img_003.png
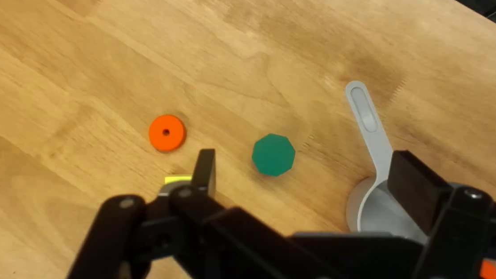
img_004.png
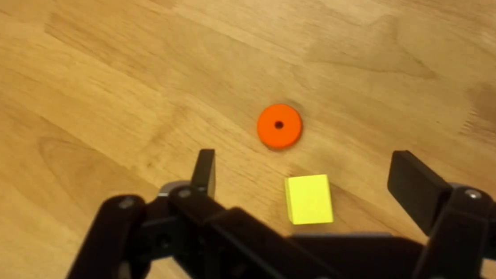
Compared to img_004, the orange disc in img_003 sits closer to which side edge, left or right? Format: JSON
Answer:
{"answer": "left"}
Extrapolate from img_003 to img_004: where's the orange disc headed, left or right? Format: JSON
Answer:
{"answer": "right"}
